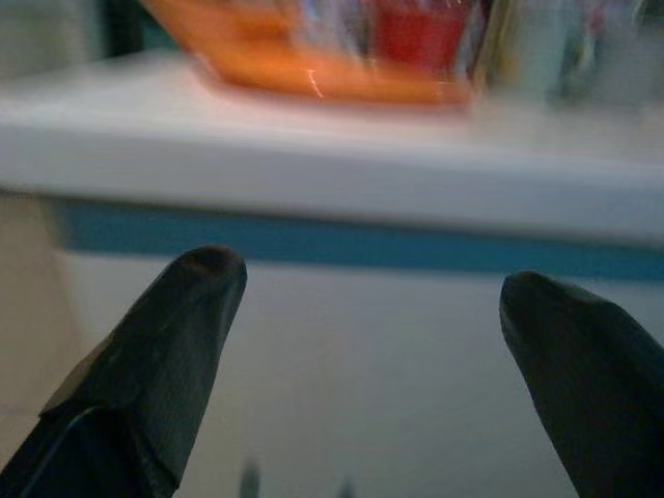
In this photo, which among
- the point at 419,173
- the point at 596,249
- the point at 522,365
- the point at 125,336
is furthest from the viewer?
the point at 596,249

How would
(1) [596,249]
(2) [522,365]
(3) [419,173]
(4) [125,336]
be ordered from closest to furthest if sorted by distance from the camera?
(4) [125,336], (2) [522,365], (3) [419,173], (1) [596,249]

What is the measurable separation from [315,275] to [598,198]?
0.412ft

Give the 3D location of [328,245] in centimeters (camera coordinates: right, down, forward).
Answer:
(-0.4, -0.2, 19.8)

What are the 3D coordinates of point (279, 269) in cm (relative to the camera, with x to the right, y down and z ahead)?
(-2.8, 0.9, 20.6)

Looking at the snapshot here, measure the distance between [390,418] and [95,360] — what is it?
0.786 feet

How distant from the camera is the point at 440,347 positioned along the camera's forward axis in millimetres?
234

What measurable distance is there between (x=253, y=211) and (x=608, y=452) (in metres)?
0.145

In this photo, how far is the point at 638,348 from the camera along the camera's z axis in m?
0.067

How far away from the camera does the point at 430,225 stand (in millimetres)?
182

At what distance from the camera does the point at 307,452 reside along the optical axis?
0.969 ft

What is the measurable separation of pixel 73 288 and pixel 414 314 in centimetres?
17.4

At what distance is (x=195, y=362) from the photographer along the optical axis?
7.5 centimetres

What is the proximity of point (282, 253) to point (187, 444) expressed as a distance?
0.131 m

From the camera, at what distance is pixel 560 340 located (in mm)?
79

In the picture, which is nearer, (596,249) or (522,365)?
(522,365)

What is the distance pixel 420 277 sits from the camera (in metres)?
0.209

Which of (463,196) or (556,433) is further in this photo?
(463,196)

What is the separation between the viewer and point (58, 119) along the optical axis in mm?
152

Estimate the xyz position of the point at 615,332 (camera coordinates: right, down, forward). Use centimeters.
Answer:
(4.6, 1.4, 7.0)

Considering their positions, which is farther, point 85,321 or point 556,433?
point 85,321

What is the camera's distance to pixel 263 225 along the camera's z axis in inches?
7.60

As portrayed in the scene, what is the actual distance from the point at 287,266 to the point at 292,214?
0.034 m
